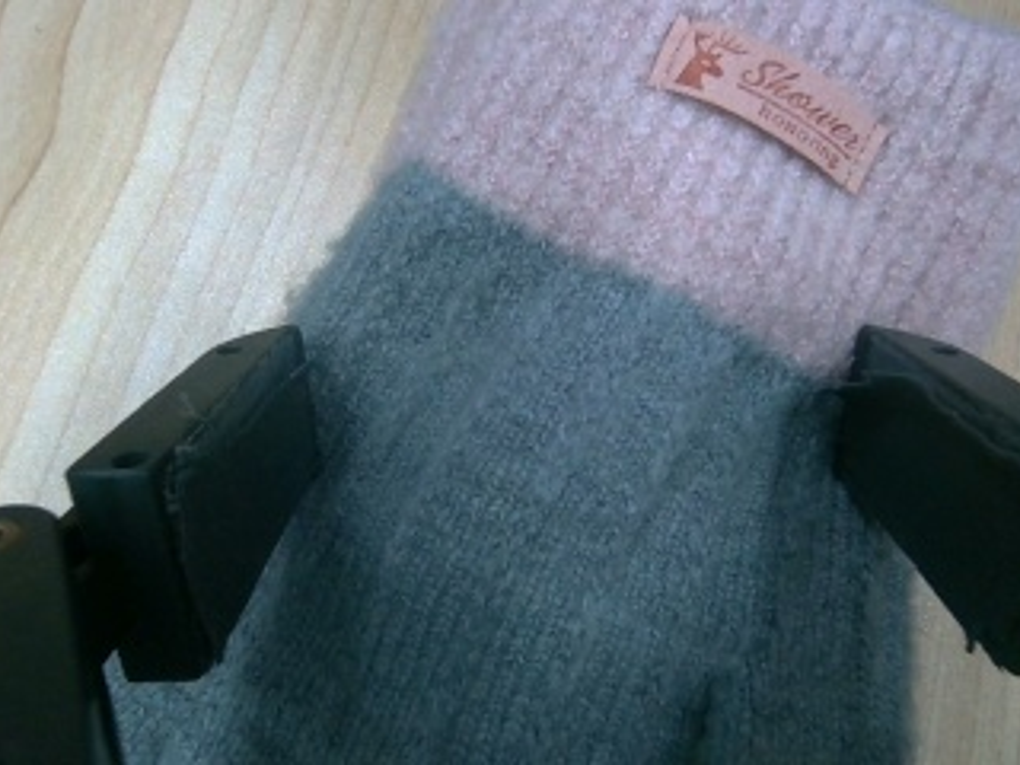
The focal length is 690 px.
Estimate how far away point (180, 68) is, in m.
0.126
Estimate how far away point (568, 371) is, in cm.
9.5
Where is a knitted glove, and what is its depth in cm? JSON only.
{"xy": [604, 524], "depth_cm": 9.2}
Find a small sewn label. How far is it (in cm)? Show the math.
Location: (769, 100)
Opposite edges: (667, 42), (878, 155)
Apparent size = √((878 - 667)² + (155 - 42)²) = 239 px
True size ≈ 3.7 cm
Depth = focal length · true size / apparent size = 690 · 3.7 / 239 = 10.7 cm
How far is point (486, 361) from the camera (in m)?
0.097
